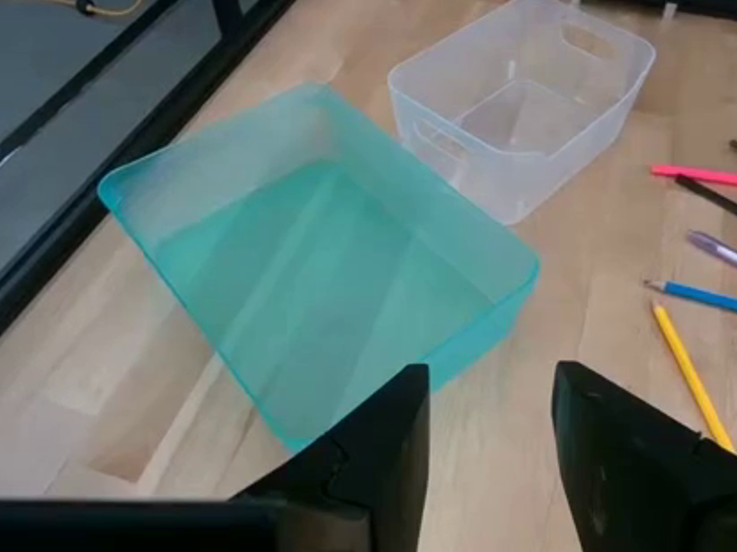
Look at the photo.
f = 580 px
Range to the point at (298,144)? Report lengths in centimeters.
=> It's about 49.9 cm away.
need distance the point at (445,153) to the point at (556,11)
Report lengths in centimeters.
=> About 19.3 cm.
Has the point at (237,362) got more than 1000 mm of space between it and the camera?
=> no
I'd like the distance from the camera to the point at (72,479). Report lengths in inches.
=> Around 14.1 in.
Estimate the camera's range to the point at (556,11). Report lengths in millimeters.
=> The point at (556,11) sits about 512 mm away.
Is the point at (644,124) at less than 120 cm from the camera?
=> yes
